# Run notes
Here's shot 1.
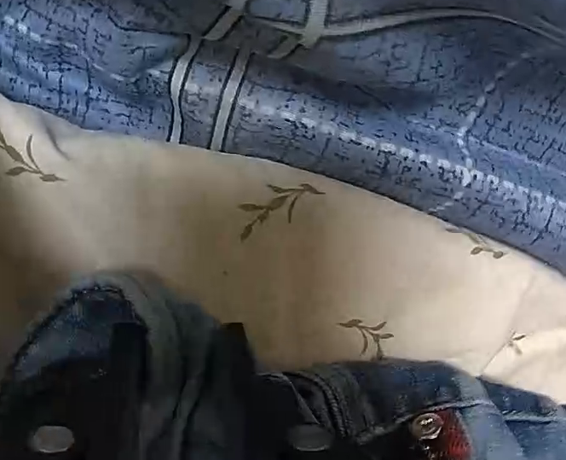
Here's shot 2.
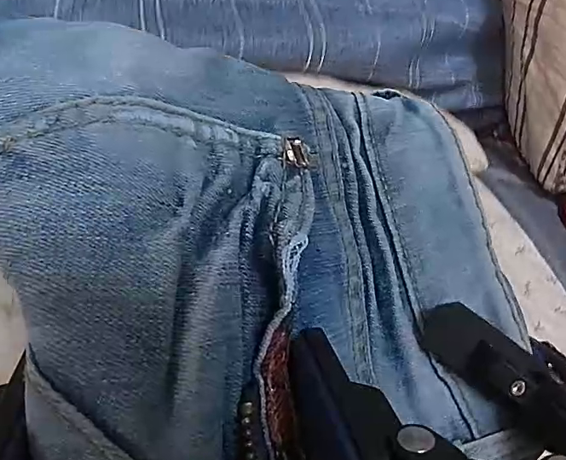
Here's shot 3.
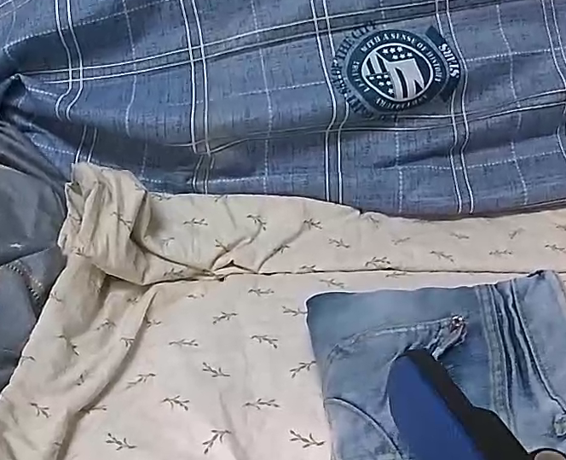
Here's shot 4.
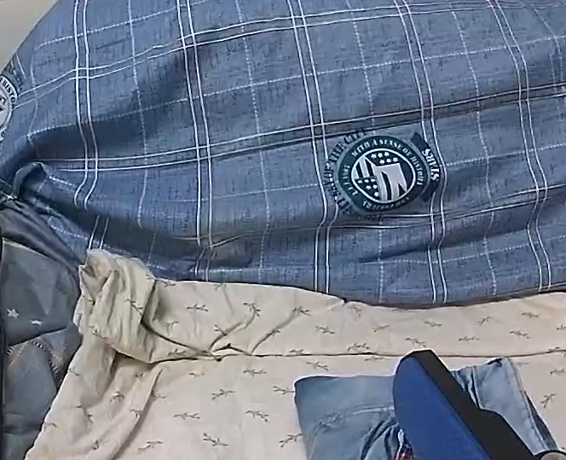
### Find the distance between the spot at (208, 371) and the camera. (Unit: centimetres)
approximately 58.1 cm

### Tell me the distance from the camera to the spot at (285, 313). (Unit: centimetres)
approximately 66.4 cm

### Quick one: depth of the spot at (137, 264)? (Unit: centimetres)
approximately 60.1 cm

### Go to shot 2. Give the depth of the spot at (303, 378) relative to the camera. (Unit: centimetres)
approximately 11.0 cm

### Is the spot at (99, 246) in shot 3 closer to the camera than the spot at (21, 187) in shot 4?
yes

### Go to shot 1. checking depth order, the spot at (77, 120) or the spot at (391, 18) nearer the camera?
the spot at (391, 18)

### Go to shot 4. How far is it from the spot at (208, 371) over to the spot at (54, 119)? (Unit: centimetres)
approximately 39.0 cm

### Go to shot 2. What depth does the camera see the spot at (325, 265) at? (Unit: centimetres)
approximately 14.7 cm

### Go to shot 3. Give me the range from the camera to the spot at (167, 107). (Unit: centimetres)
approximately 57.8 cm

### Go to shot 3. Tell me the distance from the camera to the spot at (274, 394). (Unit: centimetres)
approximately 40.4 cm

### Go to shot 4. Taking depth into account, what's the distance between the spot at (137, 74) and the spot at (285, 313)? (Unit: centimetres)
approximately 37.6 cm

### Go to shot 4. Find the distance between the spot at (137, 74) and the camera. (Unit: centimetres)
approximately 67.0 cm

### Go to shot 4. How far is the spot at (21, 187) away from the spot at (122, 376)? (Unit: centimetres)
approximately 31.5 cm

